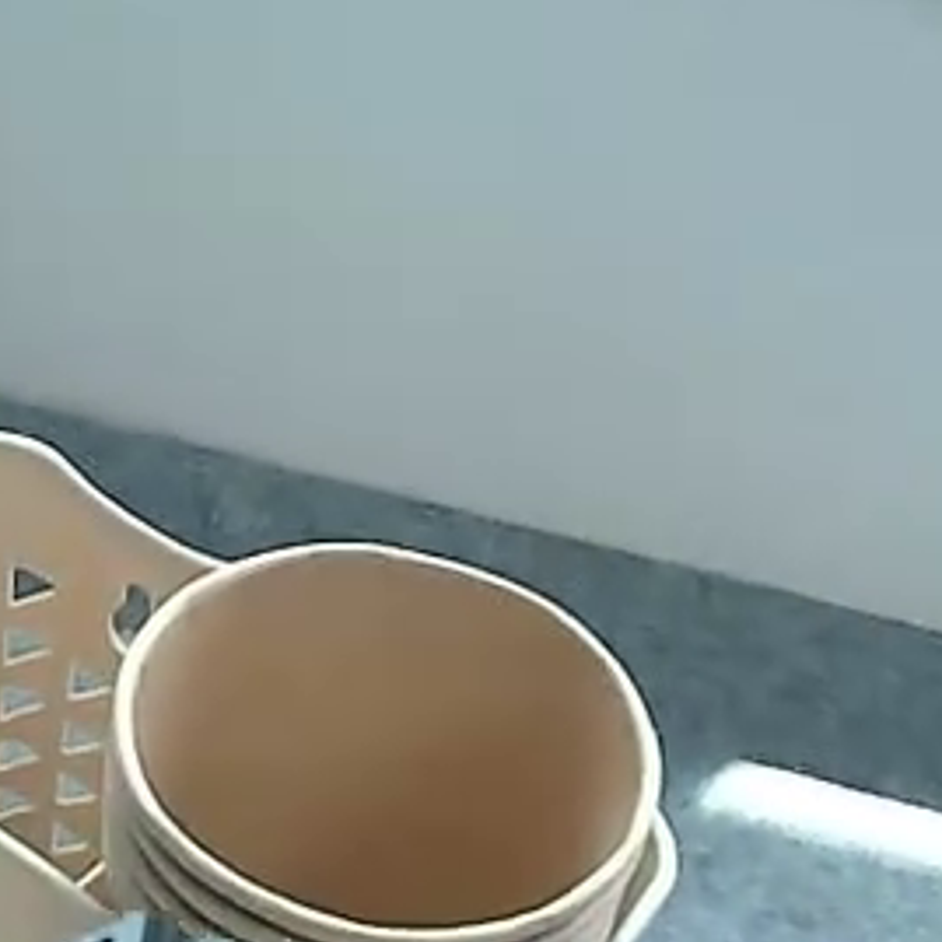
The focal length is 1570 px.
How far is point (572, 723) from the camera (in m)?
0.229
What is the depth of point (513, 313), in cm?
51.5
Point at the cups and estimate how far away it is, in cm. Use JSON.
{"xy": [383, 758], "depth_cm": 25.4}
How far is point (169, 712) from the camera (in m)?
0.227
